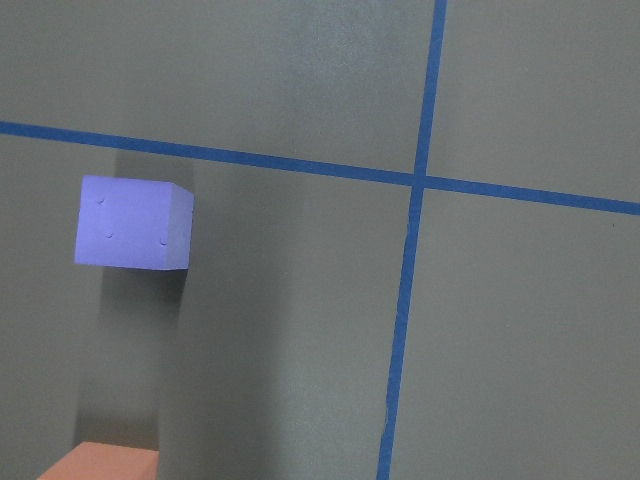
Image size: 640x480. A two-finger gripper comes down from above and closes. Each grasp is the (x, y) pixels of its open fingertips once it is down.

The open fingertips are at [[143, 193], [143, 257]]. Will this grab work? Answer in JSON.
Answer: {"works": false, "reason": "too_narrow"}

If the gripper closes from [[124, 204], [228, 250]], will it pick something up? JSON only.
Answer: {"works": false, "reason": "finger_hits_object"}

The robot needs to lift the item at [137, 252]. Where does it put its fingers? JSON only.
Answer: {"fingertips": [[141, 284], [145, 165]]}

